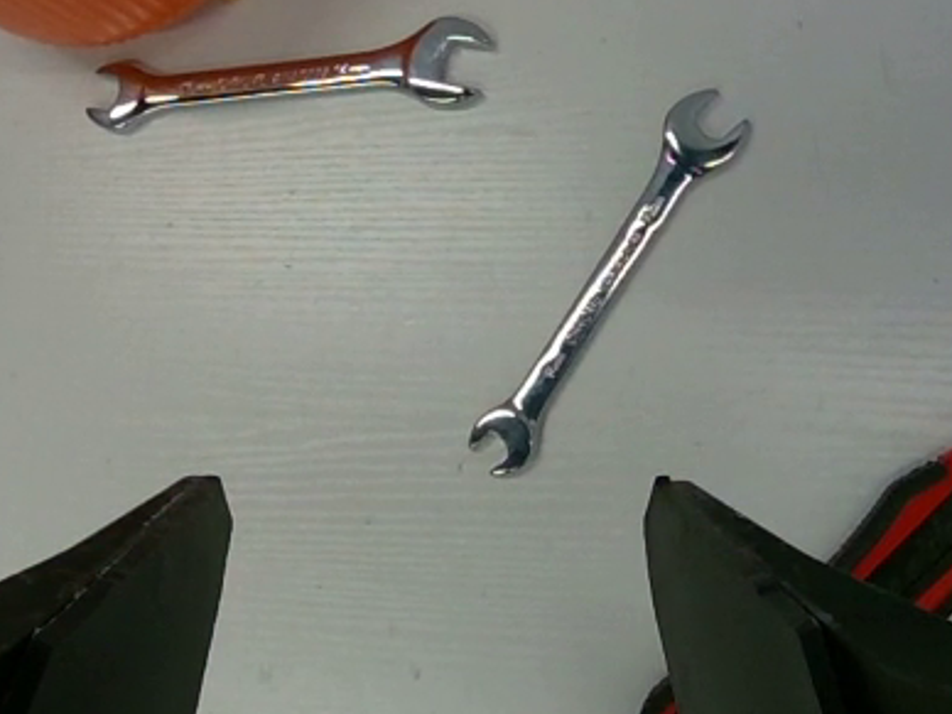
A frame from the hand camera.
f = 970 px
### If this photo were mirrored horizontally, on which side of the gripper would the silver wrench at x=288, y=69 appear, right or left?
right

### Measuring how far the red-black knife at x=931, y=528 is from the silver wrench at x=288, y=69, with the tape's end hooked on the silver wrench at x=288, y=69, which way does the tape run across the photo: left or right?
right

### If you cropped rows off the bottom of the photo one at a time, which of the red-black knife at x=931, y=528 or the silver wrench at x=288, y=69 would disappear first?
the red-black knife

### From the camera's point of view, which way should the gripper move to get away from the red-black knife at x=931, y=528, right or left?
left

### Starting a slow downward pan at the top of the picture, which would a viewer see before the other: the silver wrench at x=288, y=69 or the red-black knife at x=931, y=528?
the silver wrench

